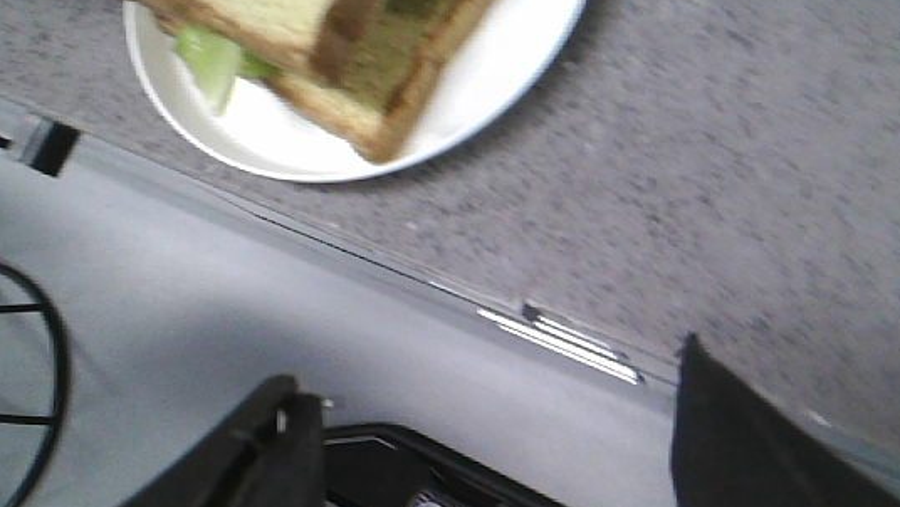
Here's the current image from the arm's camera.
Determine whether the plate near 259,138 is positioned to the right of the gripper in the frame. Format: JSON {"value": false}
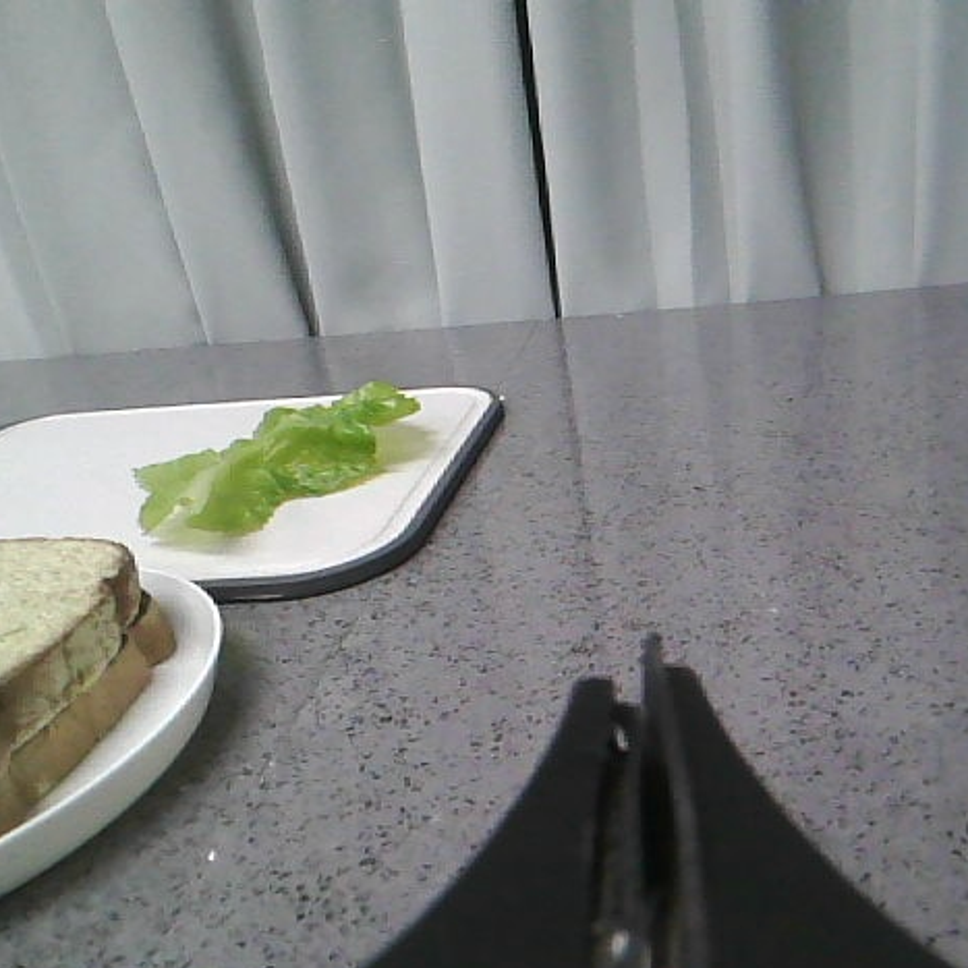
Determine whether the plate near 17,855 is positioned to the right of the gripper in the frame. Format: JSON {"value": false}
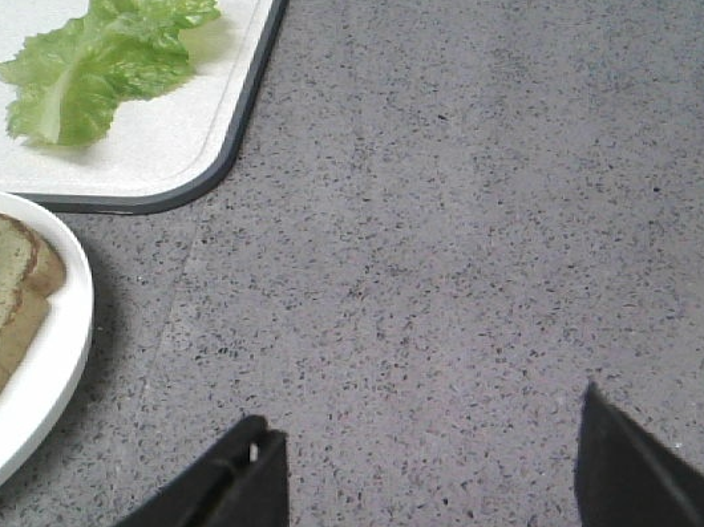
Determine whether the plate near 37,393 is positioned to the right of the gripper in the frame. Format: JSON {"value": false}
